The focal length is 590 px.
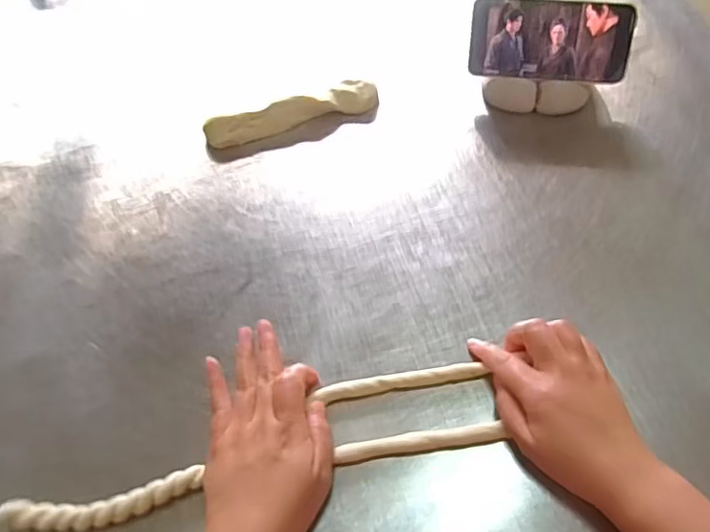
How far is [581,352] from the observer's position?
40.5cm

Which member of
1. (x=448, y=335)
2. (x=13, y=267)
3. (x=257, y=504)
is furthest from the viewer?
(x=13, y=267)

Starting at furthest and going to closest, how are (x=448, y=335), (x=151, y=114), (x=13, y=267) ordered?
(x=151, y=114) > (x=13, y=267) > (x=448, y=335)

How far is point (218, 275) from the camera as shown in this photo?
51.7 centimetres

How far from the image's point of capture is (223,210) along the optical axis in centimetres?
55.6

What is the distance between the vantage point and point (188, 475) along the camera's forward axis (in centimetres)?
41.5

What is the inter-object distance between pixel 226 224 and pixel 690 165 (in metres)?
0.436

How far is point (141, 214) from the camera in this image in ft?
1.832

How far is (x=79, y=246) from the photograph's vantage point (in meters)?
0.541

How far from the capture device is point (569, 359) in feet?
1.301

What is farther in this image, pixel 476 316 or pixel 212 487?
pixel 476 316

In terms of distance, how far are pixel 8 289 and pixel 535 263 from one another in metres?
0.448

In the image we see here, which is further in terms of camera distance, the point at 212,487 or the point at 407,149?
the point at 407,149

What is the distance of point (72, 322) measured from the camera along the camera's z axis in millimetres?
498

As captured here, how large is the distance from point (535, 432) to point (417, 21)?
530 millimetres

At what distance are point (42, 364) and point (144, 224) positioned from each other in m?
0.146

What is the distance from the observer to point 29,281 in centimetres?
52.3

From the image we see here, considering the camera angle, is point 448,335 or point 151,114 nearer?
point 448,335

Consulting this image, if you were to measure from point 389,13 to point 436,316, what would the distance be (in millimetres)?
446

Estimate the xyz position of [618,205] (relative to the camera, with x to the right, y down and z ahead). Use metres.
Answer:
(0.239, -0.054, 0.514)

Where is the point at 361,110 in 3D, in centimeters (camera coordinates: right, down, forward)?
(0.9, -15.7, 60.5)

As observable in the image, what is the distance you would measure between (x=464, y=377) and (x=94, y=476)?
279mm

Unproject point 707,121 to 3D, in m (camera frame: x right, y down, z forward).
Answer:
(0.352, -0.144, 0.563)
